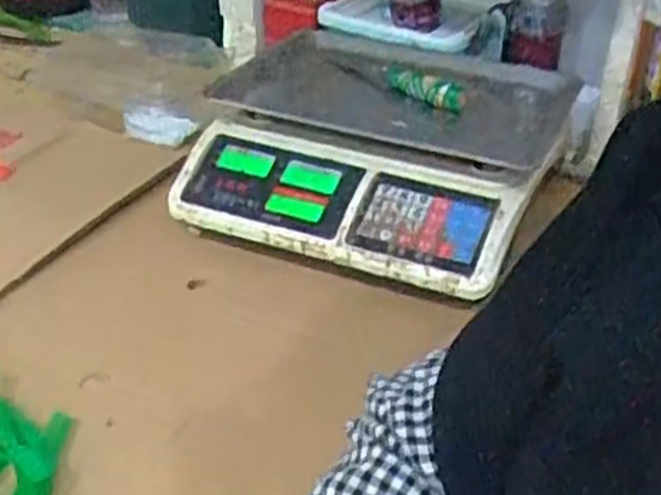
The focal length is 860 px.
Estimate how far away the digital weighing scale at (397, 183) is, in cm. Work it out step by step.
Edge pixels: (207, 89), (544, 181)
Physical span ≈ 36.3 cm
Span in pixels = √((544 − 207)² + (181 − 89)²) = 349 px
Depth = focal length × physical span ÷ span in pixels = 860 × 36.3 ÷ 349 = 89.4 cm
